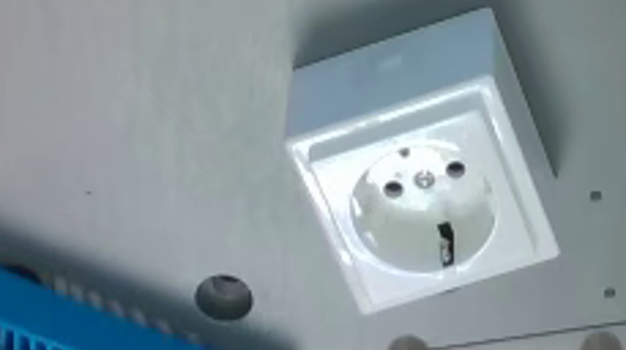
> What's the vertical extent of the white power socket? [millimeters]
50 mm
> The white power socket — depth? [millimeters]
462 mm
